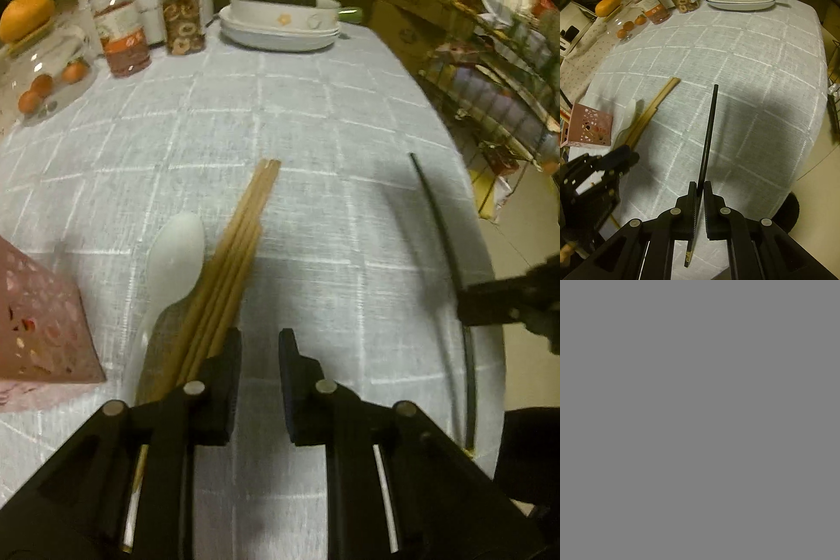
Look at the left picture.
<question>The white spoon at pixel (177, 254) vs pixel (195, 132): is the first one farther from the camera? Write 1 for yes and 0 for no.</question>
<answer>0</answer>
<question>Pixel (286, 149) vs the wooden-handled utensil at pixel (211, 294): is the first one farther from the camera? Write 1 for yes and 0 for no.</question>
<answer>1</answer>
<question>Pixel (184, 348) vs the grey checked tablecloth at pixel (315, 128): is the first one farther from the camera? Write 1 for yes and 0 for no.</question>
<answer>0</answer>
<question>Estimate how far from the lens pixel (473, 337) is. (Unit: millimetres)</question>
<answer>157mm</answer>
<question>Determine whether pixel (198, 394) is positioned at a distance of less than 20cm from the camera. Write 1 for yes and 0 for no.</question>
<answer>1</answer>
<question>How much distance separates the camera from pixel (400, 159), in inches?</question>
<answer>8in</answer>
